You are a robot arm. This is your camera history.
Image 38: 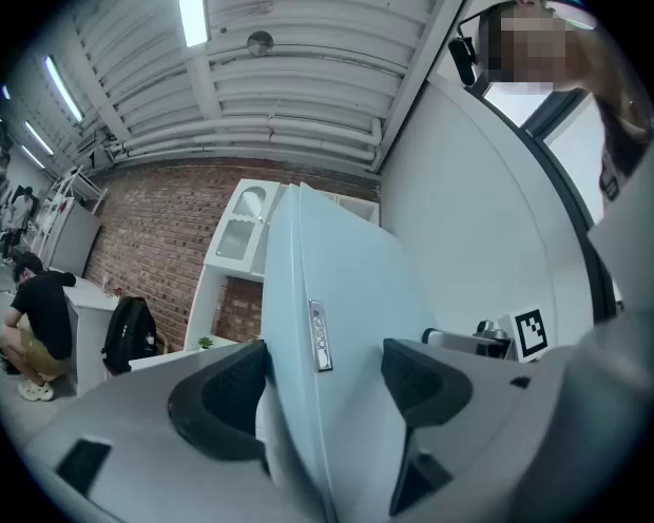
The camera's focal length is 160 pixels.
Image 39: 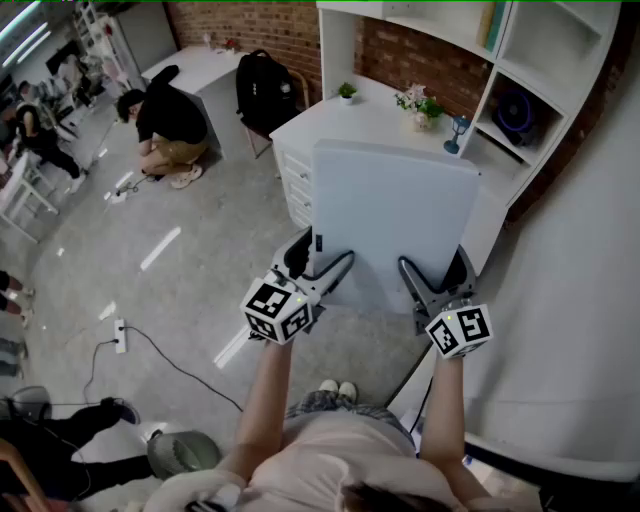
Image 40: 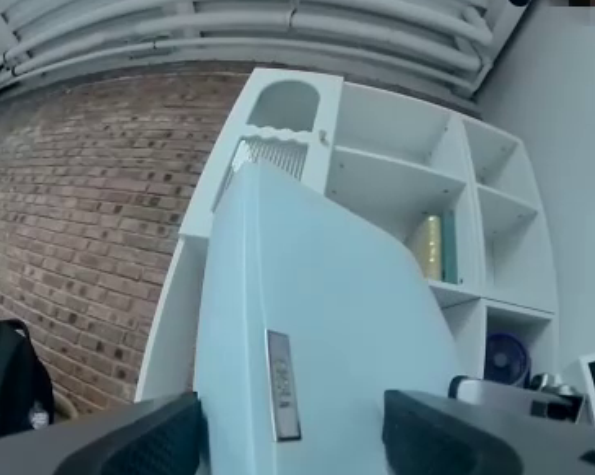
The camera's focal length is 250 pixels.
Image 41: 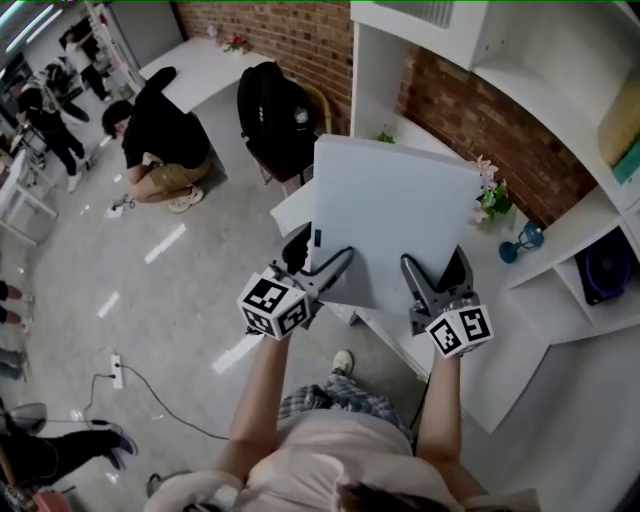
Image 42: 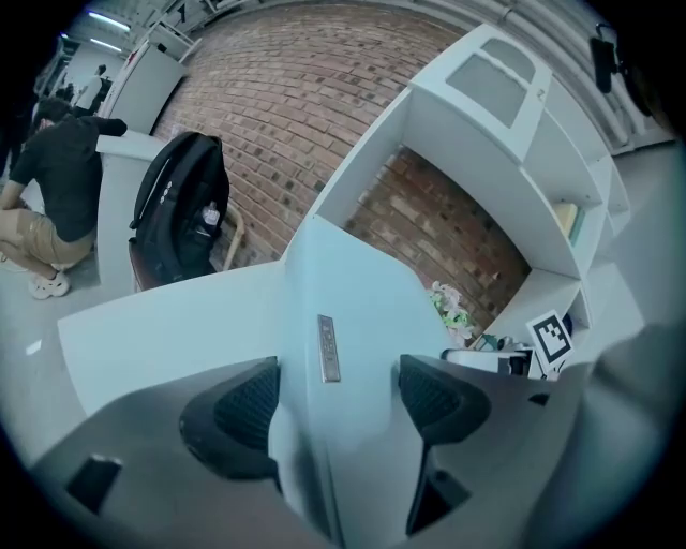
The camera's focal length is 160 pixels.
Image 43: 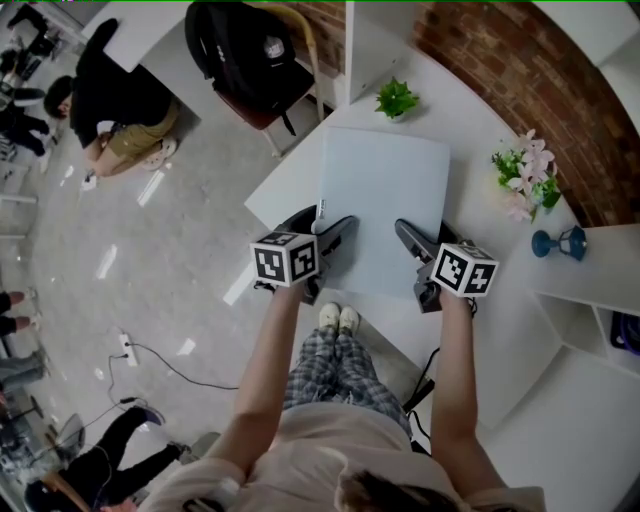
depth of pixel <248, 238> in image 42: 72.4 centimetres
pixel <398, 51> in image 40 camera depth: 117.9 centimetres
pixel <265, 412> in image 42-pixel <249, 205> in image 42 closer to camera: Pixel <265, 412> in image 42
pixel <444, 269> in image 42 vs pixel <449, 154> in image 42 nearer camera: Pixel <449, 154> in image 42
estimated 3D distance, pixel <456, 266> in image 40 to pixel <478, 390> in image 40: 55.2 centimetres
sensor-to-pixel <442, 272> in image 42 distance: 59.3 centimetres
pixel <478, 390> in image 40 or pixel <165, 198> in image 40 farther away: Pixel <165, 198> in image 40
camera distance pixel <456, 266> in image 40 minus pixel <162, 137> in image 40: -50.8 centimetres
